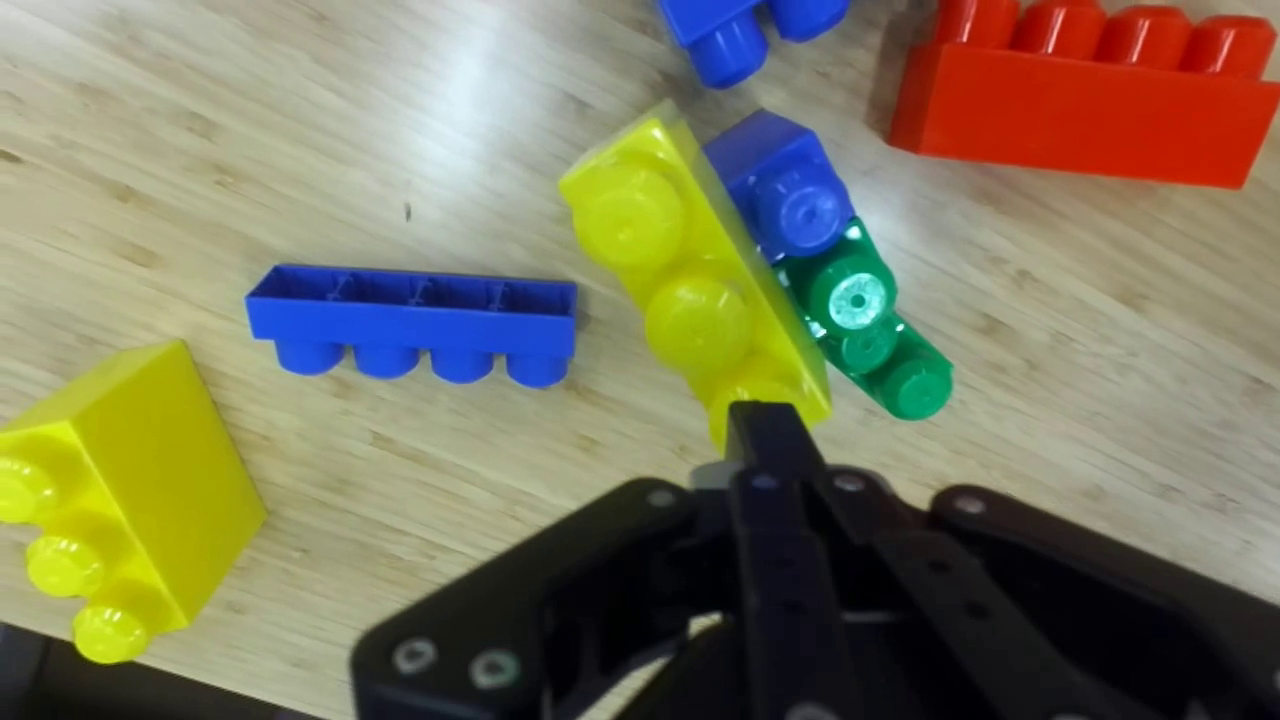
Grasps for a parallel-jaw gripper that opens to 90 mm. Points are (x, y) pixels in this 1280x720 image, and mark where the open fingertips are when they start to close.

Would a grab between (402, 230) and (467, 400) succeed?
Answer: No

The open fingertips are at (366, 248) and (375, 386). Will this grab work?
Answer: Yes

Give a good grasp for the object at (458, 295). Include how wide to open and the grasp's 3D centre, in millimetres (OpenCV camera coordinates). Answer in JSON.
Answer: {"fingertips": [[423, 399], [451, 231]], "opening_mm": 82, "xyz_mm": [-90, -19, 322]}

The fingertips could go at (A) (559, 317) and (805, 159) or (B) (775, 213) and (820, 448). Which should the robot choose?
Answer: A

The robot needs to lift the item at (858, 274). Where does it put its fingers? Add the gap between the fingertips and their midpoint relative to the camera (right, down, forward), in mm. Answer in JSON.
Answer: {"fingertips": [[701, 419], [909, 250]], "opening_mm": 81, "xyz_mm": [48, -7, 224]}

